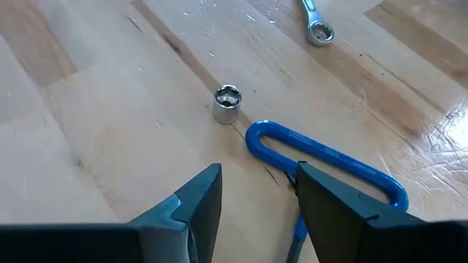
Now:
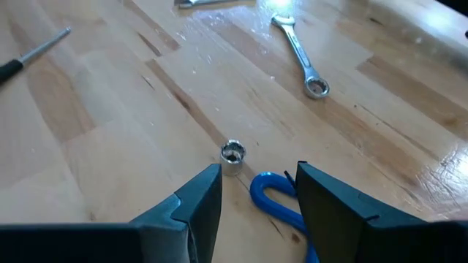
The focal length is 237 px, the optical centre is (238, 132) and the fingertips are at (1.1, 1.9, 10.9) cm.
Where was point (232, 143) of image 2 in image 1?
[226, 88]
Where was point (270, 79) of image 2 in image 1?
[270, 24]
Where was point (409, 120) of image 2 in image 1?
[417, 71]
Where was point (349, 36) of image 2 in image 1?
out of view
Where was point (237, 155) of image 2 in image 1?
[232, 100]
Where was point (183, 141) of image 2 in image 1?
[174, 87]
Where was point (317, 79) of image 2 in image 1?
[321, 24]
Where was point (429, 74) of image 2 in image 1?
[443, 22]
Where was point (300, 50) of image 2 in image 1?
out of view
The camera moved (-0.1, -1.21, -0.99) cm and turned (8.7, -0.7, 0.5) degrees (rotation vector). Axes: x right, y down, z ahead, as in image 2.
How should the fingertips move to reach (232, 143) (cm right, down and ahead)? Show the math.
Same point in image 1: (226, 88)
Lens distortion: small
Without the rotation = (226, 88) rotated by (-8.7, 0.7, -0.5) degrees = (229, 125)
Disparity in y = 125 - 143 = -18 px
Pixels from centre = 125 - 132 = -7 px
Depth = (focal length × move down - pixels from centre × move ahead) / disparity = (237 × (-1.21) - (-7) × (-0.99)) / (-18) = (-286.77 - 6.93) / (-18) = -293.7 / (-18) = 16.3 cm
Right of the camera = (x - centre x) × depth / focal length = (232 - 238) × 16.3 / 237 = -0.4 cm
Down from the camera = (y - centre y) × depth / focal length = (143 - 132) × 16.3 / 237 = 0.8 cm
From the fingertips = (right, down, depth) - fingertips = (-0.4, 0.8, 16.3) - (1.1, 1.9, 10.9) = (-1.5, -1.1, 5.4) cm
Would closing now pinch that exact spot? no
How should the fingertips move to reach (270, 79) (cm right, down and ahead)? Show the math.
Same point in image 1: (270, 24)
Lens distortion: small, but the shift is too small to rely on once the turn is undone
Estimated depth ≈ 22.6 cm
Right of the camera = (x - centre x) × depth / focal length = (270 - 238) × 22.6 / 237 = 3.1 cm
Down from the camera = (y - centre y) × depth / focal length = (79 - 132) × 22.6 / 237 = -5.1 cm
From the fingertips = (right, down, depth) - fingertips = (3.1, -5.1, 22.6) - (1.1, 1.9, 10.9) = (2.0, -7.0, 11.7) cm
Would closing now pinch that exact spot? no
